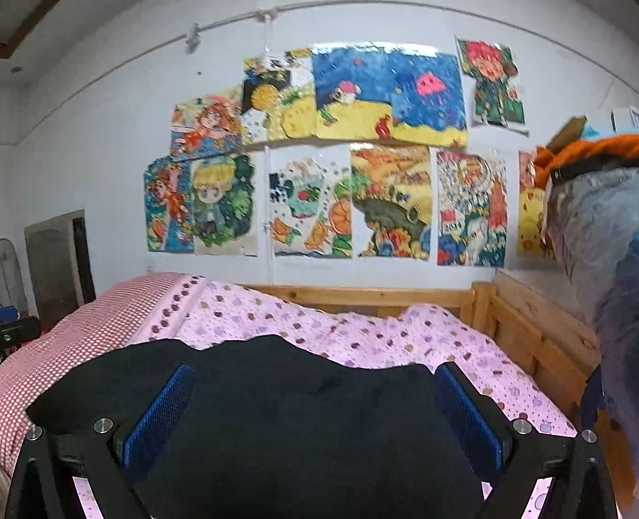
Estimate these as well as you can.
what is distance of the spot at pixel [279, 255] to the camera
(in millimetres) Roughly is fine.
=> 939
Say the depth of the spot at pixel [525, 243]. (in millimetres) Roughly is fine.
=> 805
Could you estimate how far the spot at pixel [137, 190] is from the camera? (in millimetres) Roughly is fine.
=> 977
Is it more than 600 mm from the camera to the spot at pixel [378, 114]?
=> Yep
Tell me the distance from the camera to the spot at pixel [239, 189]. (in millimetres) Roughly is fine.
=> 917
